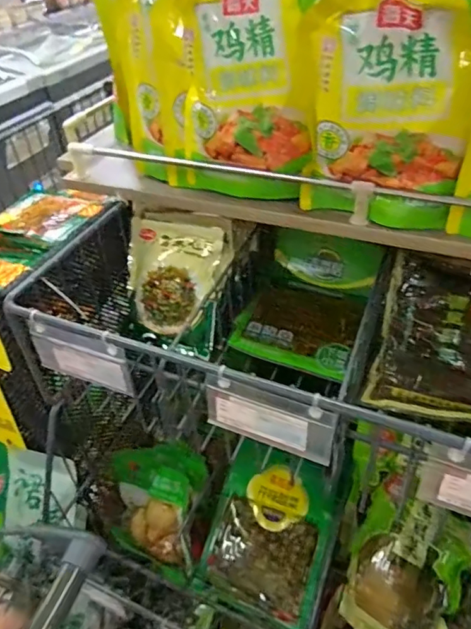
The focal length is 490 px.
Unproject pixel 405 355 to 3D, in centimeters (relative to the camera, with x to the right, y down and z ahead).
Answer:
(17.4, 4.2, 50.2)

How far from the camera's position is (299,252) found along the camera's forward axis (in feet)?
2.039

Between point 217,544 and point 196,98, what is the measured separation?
55.1 cm

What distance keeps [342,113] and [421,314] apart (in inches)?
8.93

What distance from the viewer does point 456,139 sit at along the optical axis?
15.02 inches

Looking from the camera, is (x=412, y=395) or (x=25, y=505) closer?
(x=412, y=395)

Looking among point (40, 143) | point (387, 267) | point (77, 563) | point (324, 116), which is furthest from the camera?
point (40, 143)

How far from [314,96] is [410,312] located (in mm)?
241

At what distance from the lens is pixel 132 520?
2.219 feet

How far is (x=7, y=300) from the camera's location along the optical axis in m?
0.430

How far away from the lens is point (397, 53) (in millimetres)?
355

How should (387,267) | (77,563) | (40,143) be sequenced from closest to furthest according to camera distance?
(77,563) → (387,267) → (40,143)

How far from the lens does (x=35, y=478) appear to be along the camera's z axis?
2.062 ft

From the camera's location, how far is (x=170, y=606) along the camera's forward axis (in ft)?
2.644

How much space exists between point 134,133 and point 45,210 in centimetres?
26.7

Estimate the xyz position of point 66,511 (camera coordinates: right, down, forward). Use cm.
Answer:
(-20.7, 24.0, 60.4)

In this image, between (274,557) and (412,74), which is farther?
(274,557)

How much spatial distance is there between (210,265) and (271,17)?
0.856 ft

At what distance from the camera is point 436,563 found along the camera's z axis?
617mm

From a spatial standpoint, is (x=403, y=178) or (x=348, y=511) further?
(x=348, y=511)

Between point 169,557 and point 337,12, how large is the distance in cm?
64.2

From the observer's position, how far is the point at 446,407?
1.557 feet

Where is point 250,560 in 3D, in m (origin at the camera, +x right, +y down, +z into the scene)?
(0.019, 0.314, 0.641)
